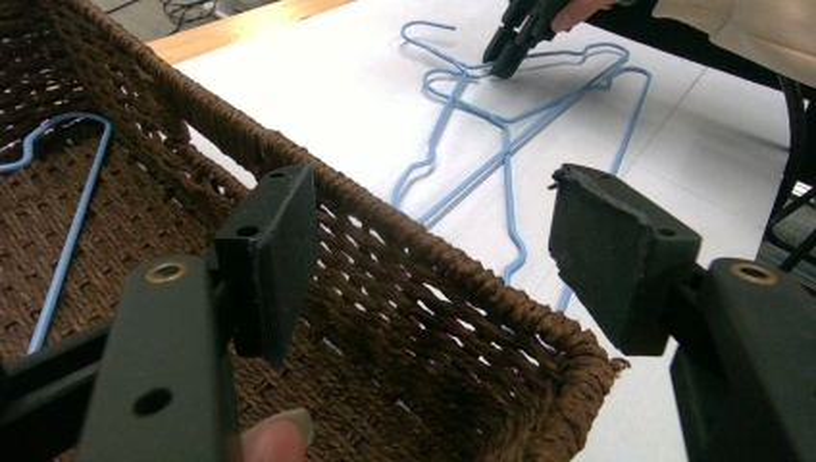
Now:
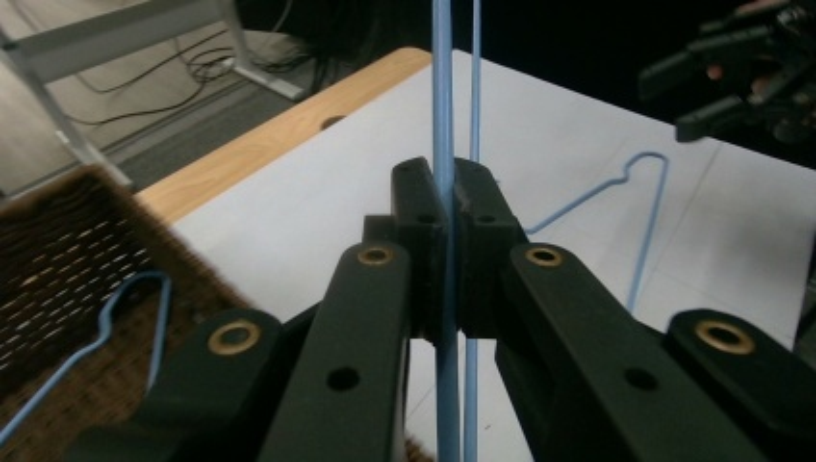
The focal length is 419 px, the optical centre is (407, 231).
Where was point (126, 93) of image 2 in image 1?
hidden
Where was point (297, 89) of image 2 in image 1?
hidden
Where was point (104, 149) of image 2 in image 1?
hidden
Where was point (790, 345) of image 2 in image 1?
[760, 234]
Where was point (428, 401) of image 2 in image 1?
hidden
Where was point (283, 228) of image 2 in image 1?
[246, 96]
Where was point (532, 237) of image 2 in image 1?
[510, 127]
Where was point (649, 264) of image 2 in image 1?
[628, 159]
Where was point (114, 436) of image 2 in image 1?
on the gripper
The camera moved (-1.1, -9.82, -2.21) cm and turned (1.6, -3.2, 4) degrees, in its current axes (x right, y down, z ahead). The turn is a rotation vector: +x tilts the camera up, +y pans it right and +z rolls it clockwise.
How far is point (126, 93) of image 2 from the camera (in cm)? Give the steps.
Same point in image 1: hidden, so can't triangulate
Estimated depth: about 182.8 cm
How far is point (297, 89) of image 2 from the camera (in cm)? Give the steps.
Same point in image 1: hidden, so can't triangulate
Estimated depth: about 181.0 cm
